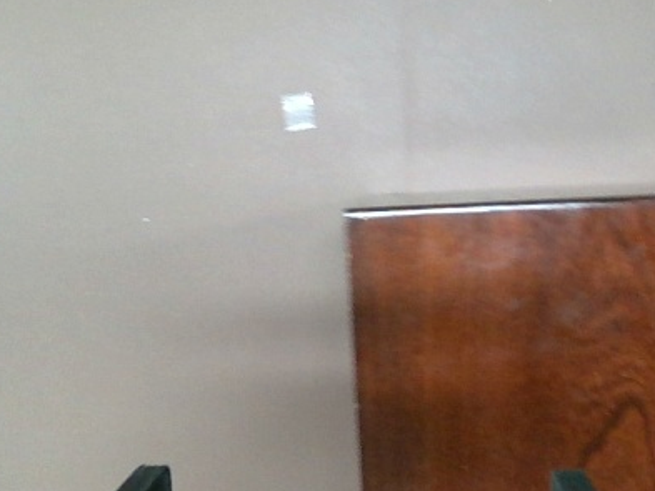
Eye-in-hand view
From where the camera is, is the surface at (x=104, y=376) the more distant one compared to the surface at (x=529, y=285)? Answer: Yes.
Which is closest to the camera between the surface at (x=549, y=413) and the surface at (x=490, y=22)? Answer: That's the surface at (x=549, y=413).
Give the depth of the surface at (x=249, y=215) relative to the camera. Answer: Around 580 millimetres.
Is the surface at (x=170, y=307) more than 300 millimetres from where the picture was taken? Answer: Yes.
Range to the surface at (x=139, y=40)? Answer: Looks like 574 millimetres.
